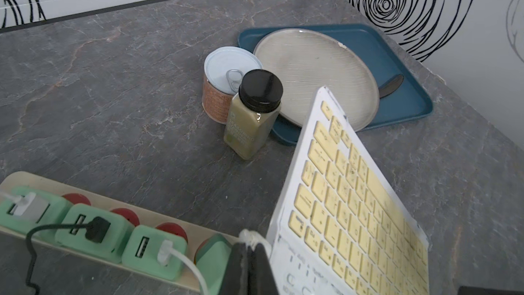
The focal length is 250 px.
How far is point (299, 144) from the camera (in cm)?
16.9
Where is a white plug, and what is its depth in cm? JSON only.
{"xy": [33, 205], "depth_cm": 16.2}
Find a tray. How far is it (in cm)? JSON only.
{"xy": [408, 104], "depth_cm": 42.0}
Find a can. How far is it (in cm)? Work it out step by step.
Location: (230, 62)
Edges: (203, 109), (243, 49)
Apparent size = √((243 − 203)² + (109 − 49)²) = 72 px
Real size ≈ 9.1 cm
Depth = focal length × real size ÷ apparent size = 250 × 9.1 ÷ 72 = 31.6 cm
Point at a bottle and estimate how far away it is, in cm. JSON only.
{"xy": [255, 107], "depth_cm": 23.3}
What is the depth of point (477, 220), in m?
0.327
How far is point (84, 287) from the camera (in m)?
0.213
